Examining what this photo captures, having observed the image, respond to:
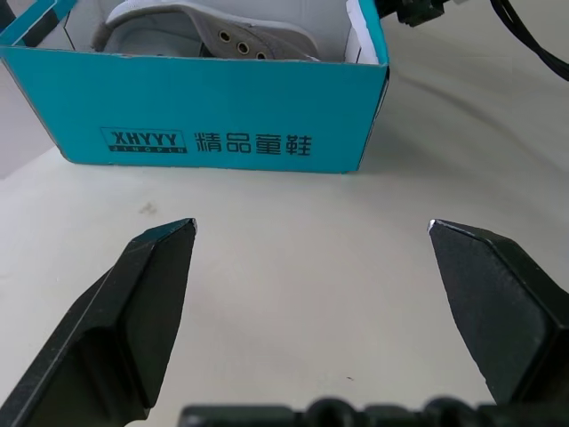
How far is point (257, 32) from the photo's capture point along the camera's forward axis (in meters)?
0.220

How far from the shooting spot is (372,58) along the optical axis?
0.193 metres

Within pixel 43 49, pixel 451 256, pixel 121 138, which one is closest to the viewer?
pixel 451 256

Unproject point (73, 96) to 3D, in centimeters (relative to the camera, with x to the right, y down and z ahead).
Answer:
(-11.1, -6.1, 18.4)

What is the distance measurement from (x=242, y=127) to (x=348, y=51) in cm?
10.9

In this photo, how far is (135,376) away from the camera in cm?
6.5

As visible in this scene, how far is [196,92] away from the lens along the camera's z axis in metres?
0.180

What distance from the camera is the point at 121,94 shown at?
0.182 meters

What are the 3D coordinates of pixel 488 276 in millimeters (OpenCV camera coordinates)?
(44, 14, 75)

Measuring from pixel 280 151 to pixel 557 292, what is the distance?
165mm

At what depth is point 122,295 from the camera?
0.062 metres

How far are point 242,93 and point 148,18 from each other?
0.091 meters

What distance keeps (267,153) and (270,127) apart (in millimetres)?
20

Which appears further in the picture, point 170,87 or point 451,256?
point 170,87

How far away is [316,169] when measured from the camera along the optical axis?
0.222 metres

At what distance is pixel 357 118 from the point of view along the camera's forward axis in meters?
0.190

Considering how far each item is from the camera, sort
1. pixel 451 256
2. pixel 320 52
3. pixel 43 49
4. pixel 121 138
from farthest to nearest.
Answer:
pixel 320 52, pixel 121 138, pixel 43 49, pixel 451 256

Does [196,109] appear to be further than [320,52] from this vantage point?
No

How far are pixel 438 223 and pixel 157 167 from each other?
18.0 cm

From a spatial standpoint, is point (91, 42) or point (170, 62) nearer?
point (170, 62)

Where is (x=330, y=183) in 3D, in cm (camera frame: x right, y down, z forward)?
(2.9, -1.8, 22.1)

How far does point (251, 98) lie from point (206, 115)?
0.027m

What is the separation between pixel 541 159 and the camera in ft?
0.781
